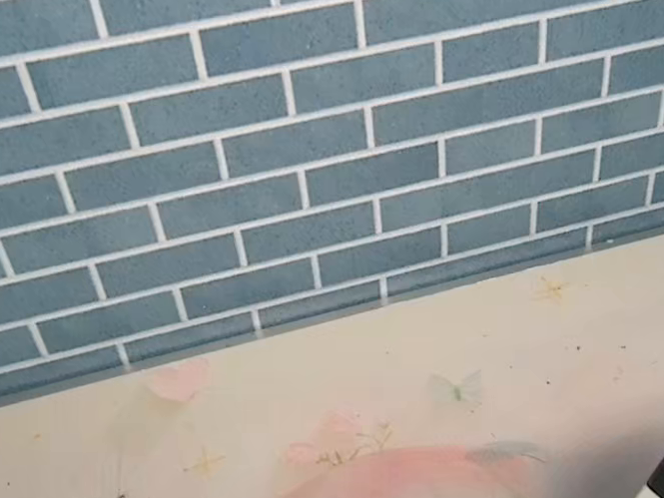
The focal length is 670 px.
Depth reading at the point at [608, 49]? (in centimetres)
57.4
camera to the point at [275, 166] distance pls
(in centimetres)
56.5
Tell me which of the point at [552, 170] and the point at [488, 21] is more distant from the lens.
point at [552, 170]
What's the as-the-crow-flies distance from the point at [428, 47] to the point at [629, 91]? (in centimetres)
20.2
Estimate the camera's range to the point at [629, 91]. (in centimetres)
60.0
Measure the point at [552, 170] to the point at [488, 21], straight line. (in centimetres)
15.8
